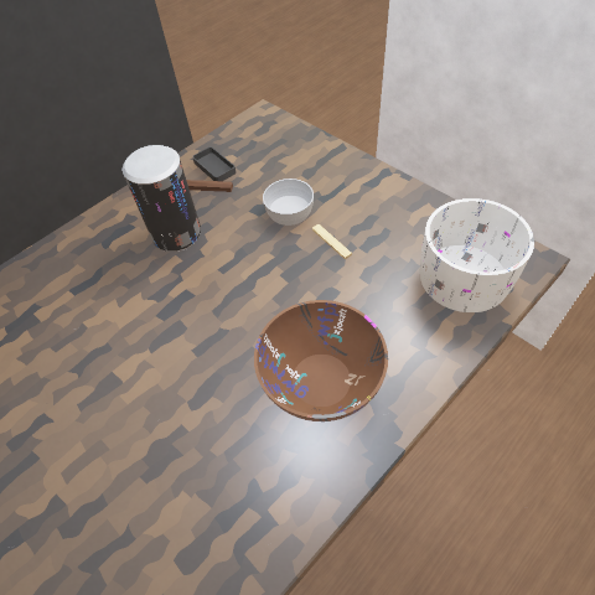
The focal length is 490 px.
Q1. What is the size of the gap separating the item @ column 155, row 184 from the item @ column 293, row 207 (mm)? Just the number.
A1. 88

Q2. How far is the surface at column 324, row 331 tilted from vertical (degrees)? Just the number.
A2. 36

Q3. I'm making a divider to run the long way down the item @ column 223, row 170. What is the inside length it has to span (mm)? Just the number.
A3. 64

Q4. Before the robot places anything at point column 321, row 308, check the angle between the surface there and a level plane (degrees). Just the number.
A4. 75

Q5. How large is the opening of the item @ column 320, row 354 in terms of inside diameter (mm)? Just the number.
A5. 122

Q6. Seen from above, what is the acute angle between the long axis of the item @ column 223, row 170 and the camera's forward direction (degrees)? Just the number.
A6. 35

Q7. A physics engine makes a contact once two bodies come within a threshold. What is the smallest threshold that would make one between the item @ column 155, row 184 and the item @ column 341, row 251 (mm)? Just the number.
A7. 147

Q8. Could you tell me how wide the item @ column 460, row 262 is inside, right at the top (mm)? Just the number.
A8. 102

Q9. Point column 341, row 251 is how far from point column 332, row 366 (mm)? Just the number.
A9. 160

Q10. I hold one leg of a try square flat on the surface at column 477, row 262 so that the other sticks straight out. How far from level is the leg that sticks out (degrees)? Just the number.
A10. 90

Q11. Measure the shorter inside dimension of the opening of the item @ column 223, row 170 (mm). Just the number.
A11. 32

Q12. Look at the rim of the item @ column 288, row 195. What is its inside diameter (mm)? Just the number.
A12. 64

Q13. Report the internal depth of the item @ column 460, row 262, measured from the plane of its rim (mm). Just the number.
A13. 70

